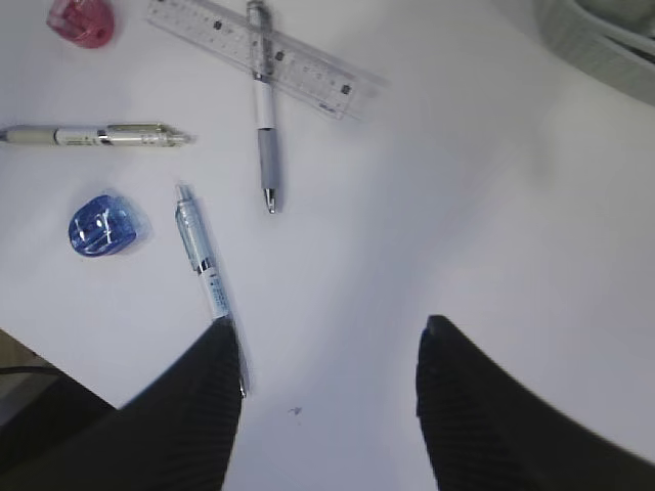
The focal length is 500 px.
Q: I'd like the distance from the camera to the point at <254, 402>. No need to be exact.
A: ~0.34 m
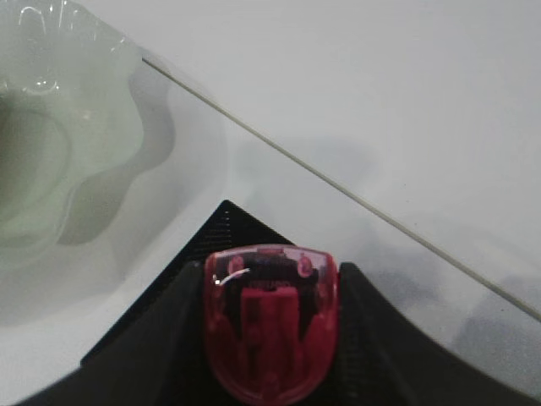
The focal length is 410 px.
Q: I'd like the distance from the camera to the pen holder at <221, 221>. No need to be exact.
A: ~0.15 m
